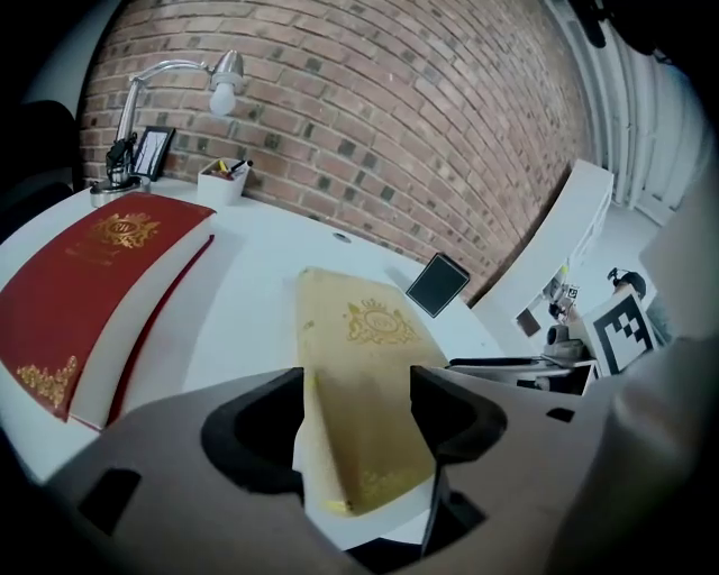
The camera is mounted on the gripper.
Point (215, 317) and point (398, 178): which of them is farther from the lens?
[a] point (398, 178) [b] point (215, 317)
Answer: [a]
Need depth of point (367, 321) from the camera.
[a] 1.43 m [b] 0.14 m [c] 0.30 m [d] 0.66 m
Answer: [b]
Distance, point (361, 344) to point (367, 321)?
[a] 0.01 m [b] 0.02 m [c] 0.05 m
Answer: [b]
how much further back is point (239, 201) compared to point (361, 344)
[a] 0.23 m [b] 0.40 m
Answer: [a]
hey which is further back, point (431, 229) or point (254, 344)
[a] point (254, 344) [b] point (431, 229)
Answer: [b]
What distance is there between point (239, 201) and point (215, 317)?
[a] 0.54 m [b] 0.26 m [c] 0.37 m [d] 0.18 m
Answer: [c]
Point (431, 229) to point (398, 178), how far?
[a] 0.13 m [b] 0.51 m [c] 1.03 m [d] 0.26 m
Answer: [d]
